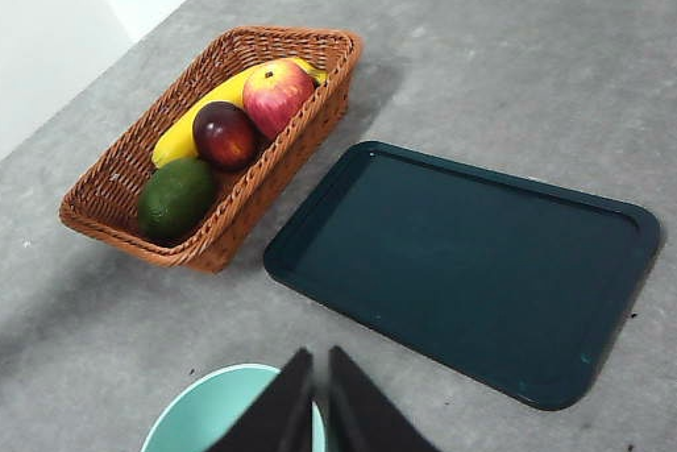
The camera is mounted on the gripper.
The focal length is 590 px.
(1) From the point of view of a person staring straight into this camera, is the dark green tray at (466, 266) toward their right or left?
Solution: left
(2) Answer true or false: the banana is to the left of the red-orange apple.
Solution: true
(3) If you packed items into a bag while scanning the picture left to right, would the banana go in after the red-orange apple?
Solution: no
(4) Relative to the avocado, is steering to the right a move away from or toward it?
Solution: away from
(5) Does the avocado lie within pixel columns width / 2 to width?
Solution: no
